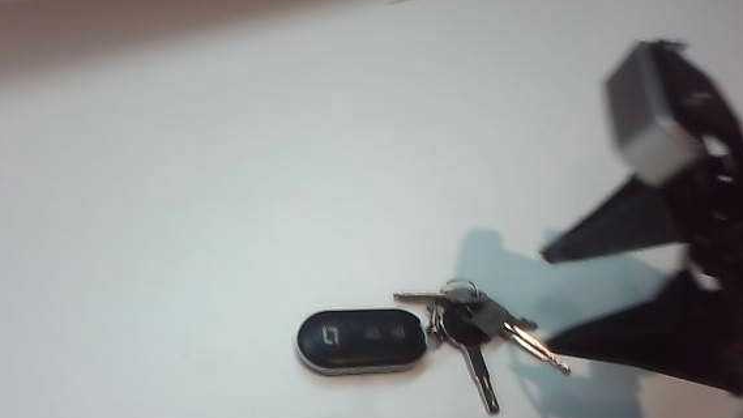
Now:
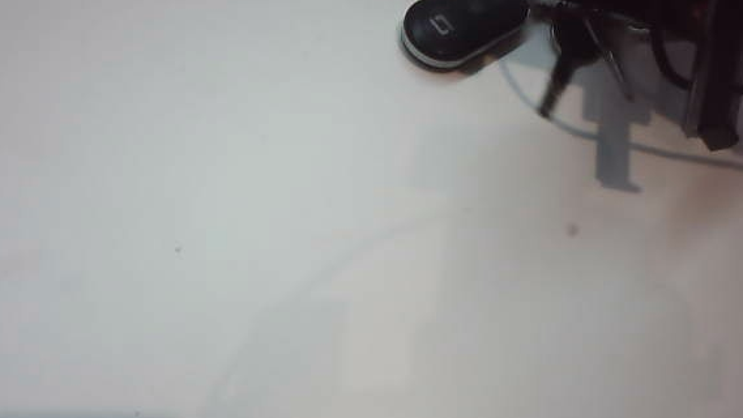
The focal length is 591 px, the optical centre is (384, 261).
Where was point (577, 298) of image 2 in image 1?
out of view
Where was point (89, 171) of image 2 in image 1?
out of view
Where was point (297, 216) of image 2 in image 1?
out of view
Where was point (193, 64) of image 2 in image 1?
[197, 350]
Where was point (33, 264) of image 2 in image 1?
out of view
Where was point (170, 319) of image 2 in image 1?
out of view
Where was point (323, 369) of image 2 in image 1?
out of view
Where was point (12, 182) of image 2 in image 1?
out of view
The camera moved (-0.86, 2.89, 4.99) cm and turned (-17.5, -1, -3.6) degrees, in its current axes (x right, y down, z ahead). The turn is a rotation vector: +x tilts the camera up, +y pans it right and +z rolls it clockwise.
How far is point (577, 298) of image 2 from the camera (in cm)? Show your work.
Same point in image 1: out of view, so can't triangulate
Depth by eye ~ 24.6 cm
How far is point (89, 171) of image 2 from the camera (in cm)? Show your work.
Same point in image 1: out of view, so can't triangulate
Depth by eye ~ 22.1 cm
